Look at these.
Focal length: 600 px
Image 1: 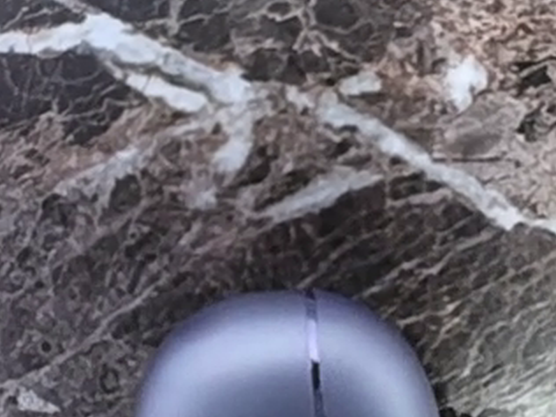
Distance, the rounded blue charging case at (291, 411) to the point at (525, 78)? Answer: Roughly 68 mm.
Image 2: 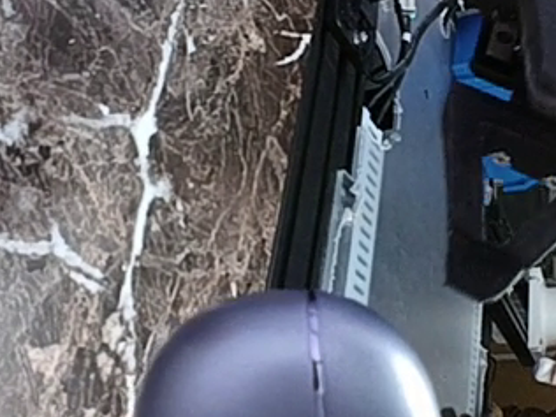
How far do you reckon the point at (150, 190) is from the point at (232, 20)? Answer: Roughly 118 mm.
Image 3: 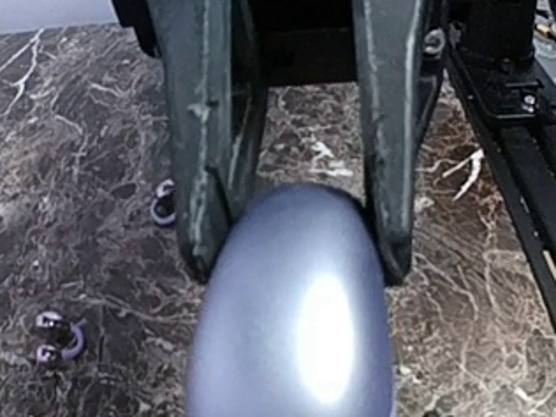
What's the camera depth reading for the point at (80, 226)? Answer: Roughly 366 mm.
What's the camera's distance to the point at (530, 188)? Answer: Roughly 360 mm.
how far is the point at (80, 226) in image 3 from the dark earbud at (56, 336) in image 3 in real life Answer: Roughly 88 mm.
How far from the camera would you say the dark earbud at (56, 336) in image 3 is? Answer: Roughly 300 mm.
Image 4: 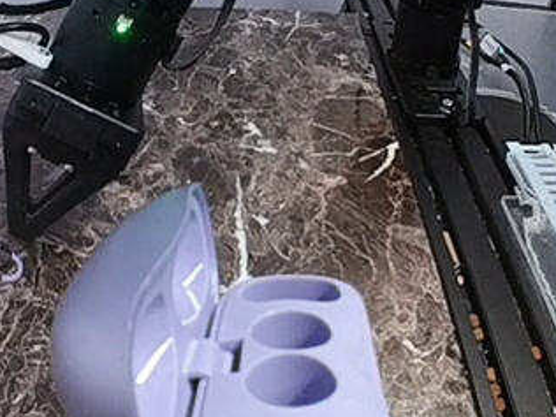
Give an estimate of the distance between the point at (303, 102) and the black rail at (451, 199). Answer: Roughly 153 mm.
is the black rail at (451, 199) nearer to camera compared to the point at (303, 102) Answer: Yes.
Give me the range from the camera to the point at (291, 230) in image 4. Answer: Roughly 367 mm.
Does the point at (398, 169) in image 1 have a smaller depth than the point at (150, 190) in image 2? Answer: Yes.
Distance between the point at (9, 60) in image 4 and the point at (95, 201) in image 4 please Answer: Roughly 115 mm.
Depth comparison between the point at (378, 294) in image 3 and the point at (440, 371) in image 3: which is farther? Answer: The point at (440, 371) in image 3.
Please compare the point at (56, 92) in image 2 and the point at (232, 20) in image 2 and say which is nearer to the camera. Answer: The point at (56, 92) in image 2.
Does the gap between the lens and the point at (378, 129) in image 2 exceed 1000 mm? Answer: No.
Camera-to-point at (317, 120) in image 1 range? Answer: Roughly 102 mm.
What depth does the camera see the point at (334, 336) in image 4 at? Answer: Roughly 97 mm.
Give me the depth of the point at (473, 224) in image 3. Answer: Roughly 344 mm.
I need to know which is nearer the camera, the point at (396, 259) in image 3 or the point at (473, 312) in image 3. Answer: The point at (396, 259) in image 3.
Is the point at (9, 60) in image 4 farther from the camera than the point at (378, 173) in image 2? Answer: No.
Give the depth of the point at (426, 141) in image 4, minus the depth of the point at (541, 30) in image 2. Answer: 355 mm.
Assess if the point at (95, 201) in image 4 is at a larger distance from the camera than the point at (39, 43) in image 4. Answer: Yes.
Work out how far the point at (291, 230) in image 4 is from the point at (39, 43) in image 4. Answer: Roughly 181 mm.
